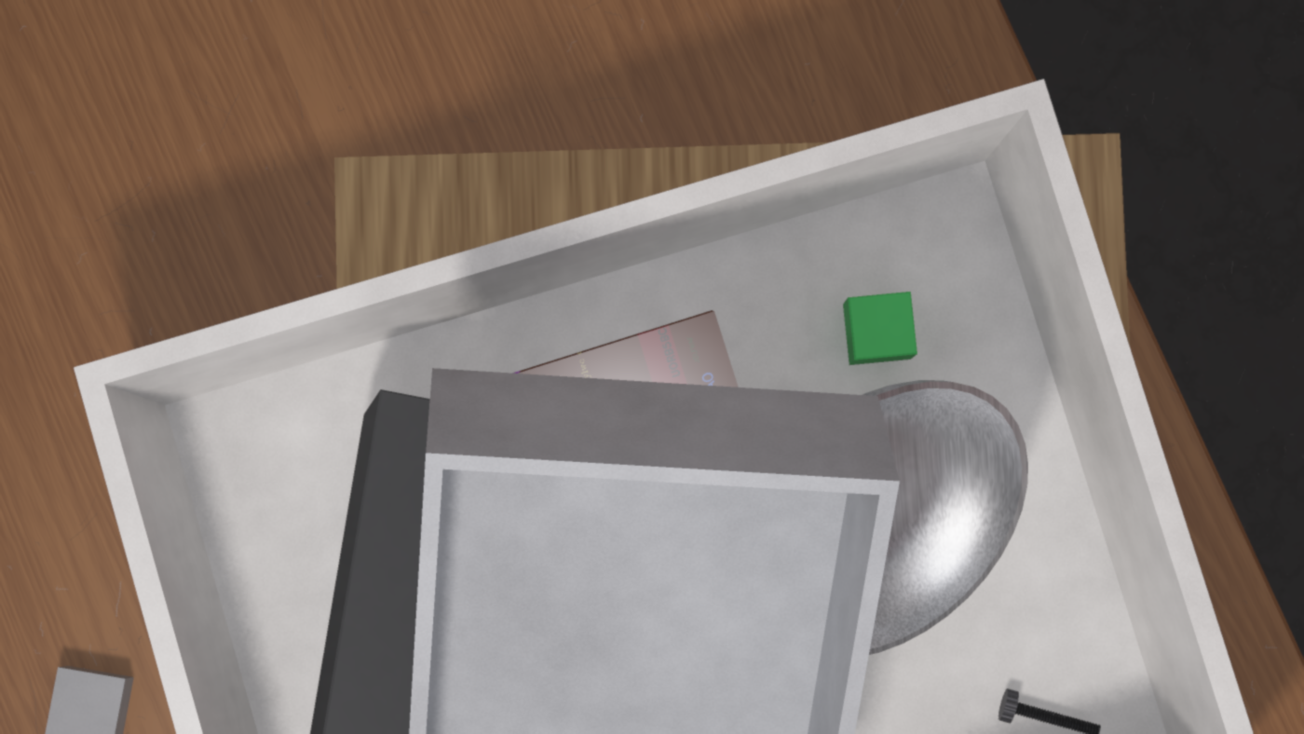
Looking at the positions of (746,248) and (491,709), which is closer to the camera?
(491,709)

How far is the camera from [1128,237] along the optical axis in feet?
6.200

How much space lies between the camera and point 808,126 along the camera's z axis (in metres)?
1.049

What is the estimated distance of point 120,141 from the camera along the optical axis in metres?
1.047

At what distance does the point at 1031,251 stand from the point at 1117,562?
0.141 m

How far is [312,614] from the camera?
1.026 meters

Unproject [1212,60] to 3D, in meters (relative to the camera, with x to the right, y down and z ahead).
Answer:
(0.456, -0.250, 1.903)

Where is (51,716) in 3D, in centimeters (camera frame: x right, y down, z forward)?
(-25.9, 15.1, 100.7)

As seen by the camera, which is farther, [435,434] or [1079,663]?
[1079,663]

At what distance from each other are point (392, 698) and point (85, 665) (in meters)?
0.176

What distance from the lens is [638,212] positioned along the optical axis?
92.4 centimetres

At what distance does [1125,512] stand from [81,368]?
1.406 ft

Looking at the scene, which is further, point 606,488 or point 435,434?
point 606,488

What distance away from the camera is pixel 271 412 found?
103.4 centimetres

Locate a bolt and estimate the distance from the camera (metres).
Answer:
[1041,714], 1.015 metres

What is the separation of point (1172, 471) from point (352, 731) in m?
0.380

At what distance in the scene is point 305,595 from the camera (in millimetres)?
1027

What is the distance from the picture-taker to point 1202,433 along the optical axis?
1.876 m
